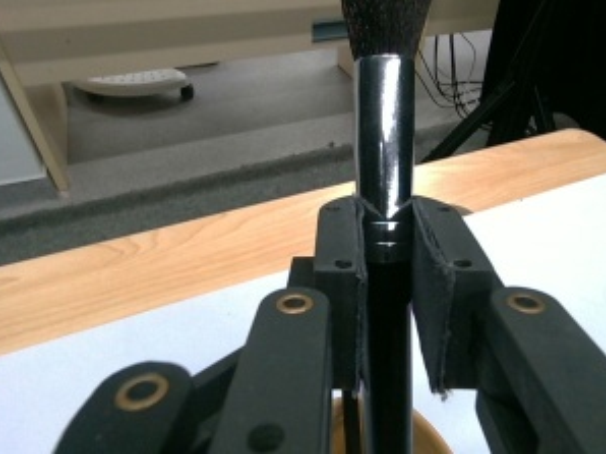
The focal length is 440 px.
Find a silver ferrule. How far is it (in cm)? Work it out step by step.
Pixel: (383, 72)
Edge pixels: (381, 261), (386, 56)
Apparent size = √((386 − 381)² + (261 − 56)²) = 205 px
Physical size ≈ 4.2 cm
Distance from the camera = focal length × physical size ÷ apparent size = 440 × 4.2 ÷ 205 = 9.0 cm
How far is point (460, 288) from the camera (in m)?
0.07
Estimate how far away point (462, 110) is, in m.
1.77
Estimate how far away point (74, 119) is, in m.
1.60
